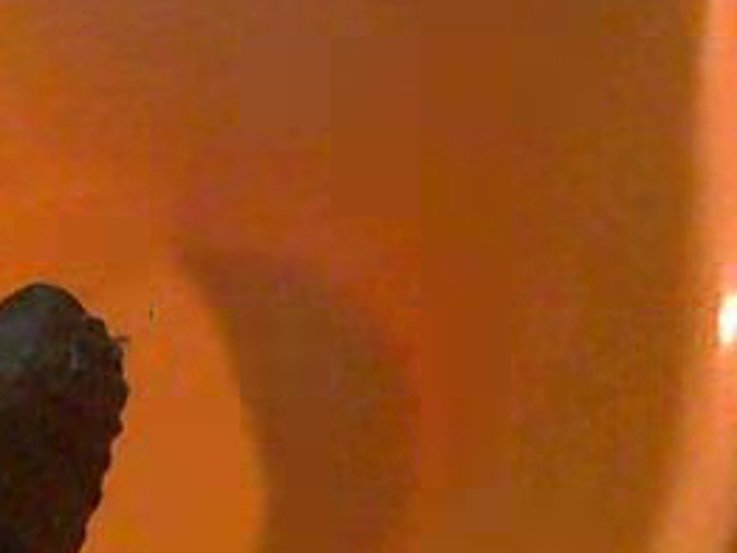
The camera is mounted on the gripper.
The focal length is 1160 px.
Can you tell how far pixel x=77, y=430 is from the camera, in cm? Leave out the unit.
9.2
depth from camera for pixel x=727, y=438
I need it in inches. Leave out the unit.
3.2
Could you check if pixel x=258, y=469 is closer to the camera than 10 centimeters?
no
